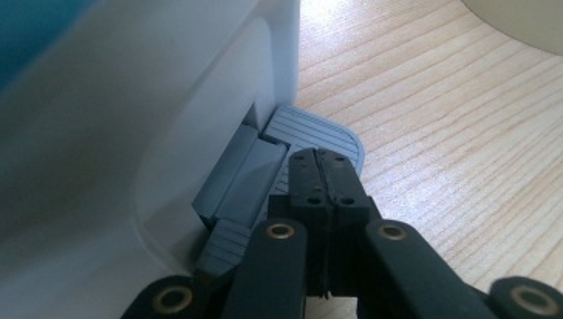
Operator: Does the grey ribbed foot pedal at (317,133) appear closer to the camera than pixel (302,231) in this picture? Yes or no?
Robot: No
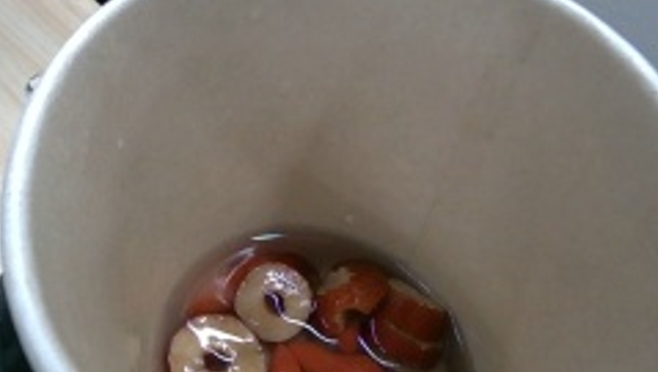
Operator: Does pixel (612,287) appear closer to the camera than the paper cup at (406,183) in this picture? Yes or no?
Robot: Yes
